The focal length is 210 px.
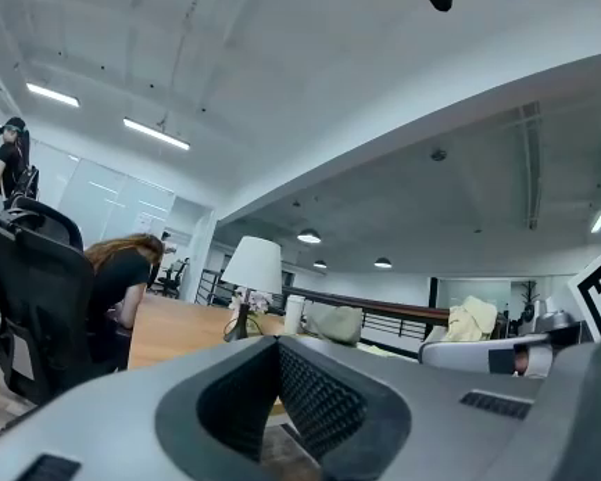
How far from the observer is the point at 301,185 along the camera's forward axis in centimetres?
238.5

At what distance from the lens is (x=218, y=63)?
2322mm

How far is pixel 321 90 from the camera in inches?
99.68

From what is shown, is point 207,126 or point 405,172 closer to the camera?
point 405,172

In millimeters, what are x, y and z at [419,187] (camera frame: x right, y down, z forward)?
(2010, -867, 3236)

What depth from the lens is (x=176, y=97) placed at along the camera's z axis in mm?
2975

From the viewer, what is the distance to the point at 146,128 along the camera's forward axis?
102.67 inches

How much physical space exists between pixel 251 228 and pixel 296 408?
6737 millimetres

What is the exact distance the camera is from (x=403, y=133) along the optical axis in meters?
1.356

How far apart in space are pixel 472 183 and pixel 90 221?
6582mm

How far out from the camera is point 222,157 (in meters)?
4.331

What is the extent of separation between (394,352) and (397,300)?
20.300 feet

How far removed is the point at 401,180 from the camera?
126.48 inches

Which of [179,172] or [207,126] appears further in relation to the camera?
[179,172]

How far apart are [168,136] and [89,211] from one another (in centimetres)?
214.7

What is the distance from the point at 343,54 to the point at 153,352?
310.1cm

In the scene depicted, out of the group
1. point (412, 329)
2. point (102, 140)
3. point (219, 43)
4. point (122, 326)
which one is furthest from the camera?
point (412, 329)

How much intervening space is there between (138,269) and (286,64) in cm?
294.4

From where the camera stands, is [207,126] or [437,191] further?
[207,126]

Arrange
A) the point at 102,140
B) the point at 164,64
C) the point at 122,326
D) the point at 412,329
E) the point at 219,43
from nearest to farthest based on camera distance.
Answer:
the point at 122,326, the point at 219,43, the point at 164,64, the point at 102,140, the point at 412,329

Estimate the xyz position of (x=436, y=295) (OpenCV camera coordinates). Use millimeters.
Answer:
(4593, 1879, 6391)

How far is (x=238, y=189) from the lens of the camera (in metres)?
4.223

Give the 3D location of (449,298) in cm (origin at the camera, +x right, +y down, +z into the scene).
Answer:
(478.8, 188.5, 596.6)
